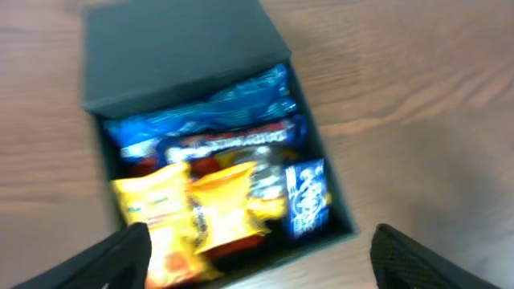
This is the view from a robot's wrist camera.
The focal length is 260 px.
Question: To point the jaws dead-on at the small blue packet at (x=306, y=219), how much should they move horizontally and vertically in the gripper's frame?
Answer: Go 4.4 cm right and 9.7 cm down.

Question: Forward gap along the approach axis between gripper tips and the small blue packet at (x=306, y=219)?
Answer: 11.7 cm along the approach axis.

